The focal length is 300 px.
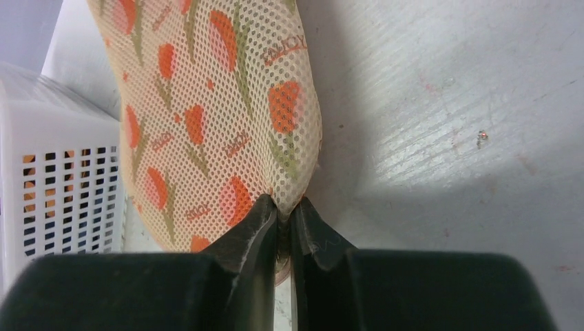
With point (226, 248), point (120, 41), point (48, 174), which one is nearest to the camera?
point (226, 248)

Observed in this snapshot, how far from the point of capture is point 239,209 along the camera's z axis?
16.5cm

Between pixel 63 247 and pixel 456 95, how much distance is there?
0.332m

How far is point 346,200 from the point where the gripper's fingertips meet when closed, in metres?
0.035

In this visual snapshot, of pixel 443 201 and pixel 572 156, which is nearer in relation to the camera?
pixel 572 156

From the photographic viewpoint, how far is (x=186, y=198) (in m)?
0.187

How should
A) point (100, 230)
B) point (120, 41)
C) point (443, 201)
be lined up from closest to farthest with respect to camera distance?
point (443, 201) < point (120, 41) < point (100, 230)

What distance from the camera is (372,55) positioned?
146 millimetres

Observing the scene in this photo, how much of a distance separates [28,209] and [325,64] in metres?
0.250

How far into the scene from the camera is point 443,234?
5.13 inches

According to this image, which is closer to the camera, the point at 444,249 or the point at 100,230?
the point at 444,249

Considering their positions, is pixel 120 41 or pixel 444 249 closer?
pixel 444 249

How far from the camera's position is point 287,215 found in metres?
0.130

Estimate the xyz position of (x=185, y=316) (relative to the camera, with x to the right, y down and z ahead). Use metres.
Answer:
(-0.011, 0.016, 0.032)

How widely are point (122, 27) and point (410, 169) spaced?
0.686 feet

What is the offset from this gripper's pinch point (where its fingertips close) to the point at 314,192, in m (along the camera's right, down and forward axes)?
(0.017, -0.003, 0.024)

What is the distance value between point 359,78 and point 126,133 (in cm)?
16.7

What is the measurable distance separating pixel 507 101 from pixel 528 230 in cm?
5.0

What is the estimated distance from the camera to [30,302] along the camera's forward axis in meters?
0.030

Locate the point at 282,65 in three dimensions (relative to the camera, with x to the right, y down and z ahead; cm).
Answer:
(-0.3, -4.4, 13.4)

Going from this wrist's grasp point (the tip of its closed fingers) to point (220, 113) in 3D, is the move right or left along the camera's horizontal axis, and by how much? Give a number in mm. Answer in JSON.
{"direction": "left", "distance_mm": 35}

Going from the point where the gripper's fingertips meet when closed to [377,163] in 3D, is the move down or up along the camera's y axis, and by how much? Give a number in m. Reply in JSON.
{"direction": "up", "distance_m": 0.019}

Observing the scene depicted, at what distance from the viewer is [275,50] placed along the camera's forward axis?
136 millimetres

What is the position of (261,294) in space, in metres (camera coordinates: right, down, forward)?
(-0.007, 0.034, 0.078)

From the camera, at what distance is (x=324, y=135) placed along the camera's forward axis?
167 millimetres

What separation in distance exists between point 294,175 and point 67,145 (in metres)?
0.223

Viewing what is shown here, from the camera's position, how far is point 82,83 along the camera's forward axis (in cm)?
39.3
